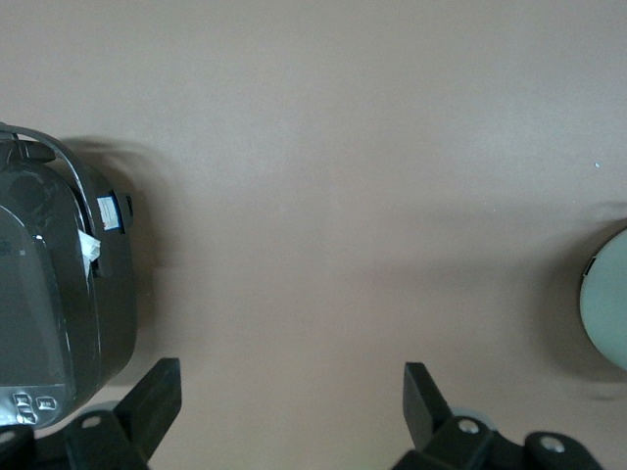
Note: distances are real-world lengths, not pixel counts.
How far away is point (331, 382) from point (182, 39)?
589 mm

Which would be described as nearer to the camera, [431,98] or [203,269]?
[431,98]

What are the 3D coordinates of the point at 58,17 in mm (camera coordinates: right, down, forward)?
(-387, -333, 565)

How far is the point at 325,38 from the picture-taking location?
552mm

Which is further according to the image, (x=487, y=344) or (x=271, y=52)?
(x=487, y=344)

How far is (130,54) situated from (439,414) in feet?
2.121

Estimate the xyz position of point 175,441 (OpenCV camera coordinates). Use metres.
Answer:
(-0.251, 0.361, 0.672)

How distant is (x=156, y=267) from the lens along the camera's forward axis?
0.621 meters

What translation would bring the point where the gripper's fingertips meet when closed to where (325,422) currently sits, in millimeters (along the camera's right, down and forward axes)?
(26, 253, 485)

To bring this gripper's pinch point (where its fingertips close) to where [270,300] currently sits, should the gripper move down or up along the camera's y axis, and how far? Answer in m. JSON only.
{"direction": "down", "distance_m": 0.037}

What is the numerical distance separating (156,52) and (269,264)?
1.199 ft

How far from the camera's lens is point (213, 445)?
670 millimetres

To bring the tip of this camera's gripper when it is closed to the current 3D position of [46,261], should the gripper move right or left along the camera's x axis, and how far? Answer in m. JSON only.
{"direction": "left", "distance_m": 0.309}

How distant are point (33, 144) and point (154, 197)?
0.566ft

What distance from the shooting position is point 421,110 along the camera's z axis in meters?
0.561

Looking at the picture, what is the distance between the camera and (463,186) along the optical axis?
1.886 feet

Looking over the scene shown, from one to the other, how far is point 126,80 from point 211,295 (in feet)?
1.172

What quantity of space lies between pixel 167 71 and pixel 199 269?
0.309m

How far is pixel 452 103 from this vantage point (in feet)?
1.827

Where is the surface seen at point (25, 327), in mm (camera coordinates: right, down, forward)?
(-350, 106, 453)

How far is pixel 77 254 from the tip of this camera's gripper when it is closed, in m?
0.412

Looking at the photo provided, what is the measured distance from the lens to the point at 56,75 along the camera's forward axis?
0.579 metres

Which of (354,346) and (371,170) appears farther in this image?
(354,346)

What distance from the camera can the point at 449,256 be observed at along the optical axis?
592 millimetres

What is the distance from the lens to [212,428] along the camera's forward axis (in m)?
0.664
